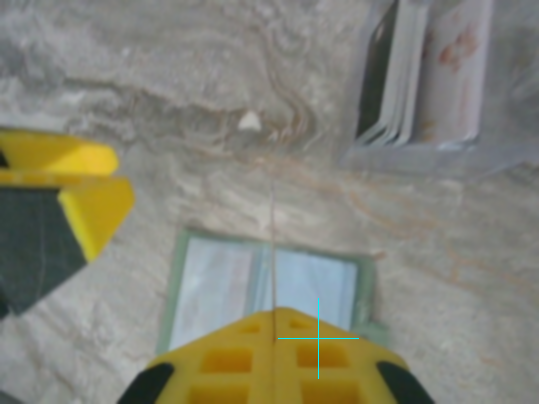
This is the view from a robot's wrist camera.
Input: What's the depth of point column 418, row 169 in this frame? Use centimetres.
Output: 23.0 centimeters
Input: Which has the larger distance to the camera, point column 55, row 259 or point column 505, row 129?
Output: Point column 505, row 129
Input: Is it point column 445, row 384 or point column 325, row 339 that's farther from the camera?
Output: Point column 445, row 384
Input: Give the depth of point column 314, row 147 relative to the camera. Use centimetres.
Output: 26.0 centimeters
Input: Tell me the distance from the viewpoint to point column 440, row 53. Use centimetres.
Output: 19.6 centimeters
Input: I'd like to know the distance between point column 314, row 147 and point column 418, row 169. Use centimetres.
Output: 7.8 centimeters
